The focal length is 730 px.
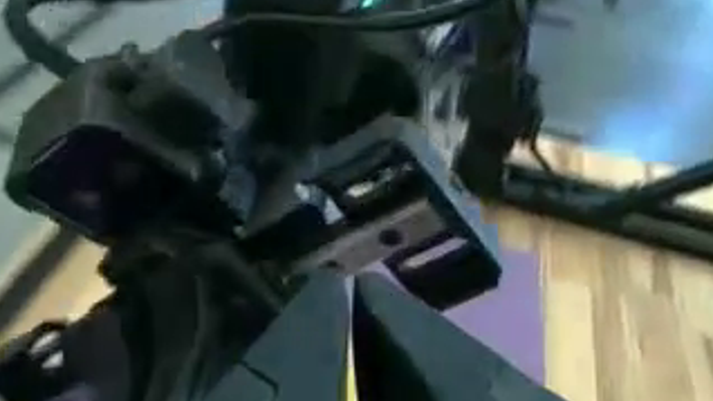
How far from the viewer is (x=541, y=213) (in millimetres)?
867

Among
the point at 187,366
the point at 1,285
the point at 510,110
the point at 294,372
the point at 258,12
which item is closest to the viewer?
the point at 294,372

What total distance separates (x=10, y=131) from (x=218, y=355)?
211.1 cm

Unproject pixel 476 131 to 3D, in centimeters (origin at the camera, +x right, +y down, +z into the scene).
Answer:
(13.3, -7.9, 83.9)

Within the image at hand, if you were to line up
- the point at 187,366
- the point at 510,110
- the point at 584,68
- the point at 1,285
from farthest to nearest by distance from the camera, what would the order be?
1. the point at 584,68
2. the point at 510,110
3. the point at 1,285
4. the point at 187,366

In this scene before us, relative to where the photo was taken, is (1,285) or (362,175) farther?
(1,285)

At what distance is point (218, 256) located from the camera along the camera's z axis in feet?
0.704

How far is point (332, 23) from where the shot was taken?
25.7 cm

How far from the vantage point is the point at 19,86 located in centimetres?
224.9

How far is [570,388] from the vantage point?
665 mm

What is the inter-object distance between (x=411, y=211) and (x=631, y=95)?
9.565 feet

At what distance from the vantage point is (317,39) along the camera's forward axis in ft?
0.848

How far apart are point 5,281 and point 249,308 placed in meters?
0.510

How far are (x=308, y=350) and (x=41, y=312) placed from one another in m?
0.620

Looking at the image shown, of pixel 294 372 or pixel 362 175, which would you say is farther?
pixel 362 175

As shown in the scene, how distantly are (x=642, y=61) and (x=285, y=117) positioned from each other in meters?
3.203

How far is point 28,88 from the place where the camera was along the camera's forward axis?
7.361ft

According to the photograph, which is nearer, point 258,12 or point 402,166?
point 402,166

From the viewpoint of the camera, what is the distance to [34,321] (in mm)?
617

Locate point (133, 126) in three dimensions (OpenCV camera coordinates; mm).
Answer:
(-69, -23, 217)

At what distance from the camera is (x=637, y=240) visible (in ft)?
2.796

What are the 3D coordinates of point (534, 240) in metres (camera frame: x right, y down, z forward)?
(0.194, 0.044, 0.825)

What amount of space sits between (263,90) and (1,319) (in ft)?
1.492
